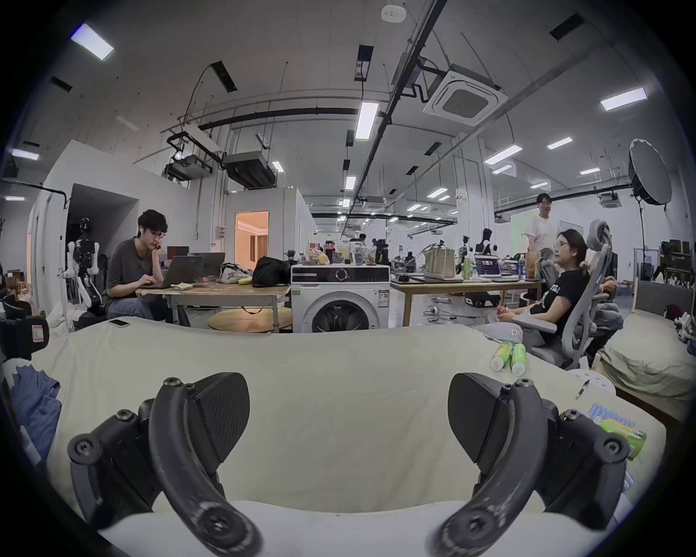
What's the 3D distance the surface at 267,435 to the surface at 468,268?
Somewhere around 1.56 metres.
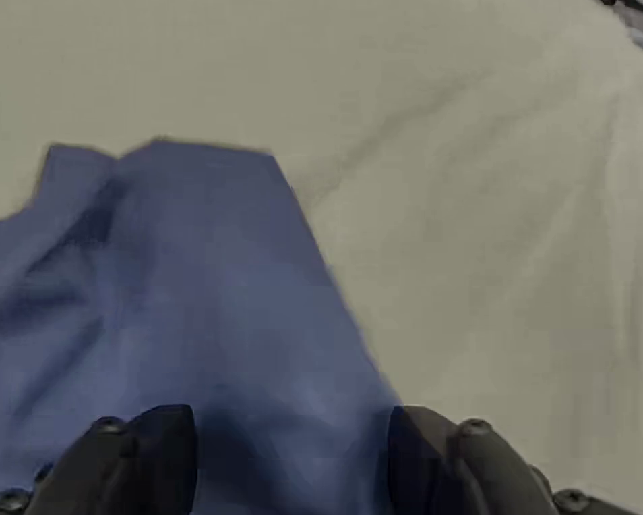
What's the 3D distance the surface at 36,124 to the surface at 441,175?
Somewhere around 0.19 metres.
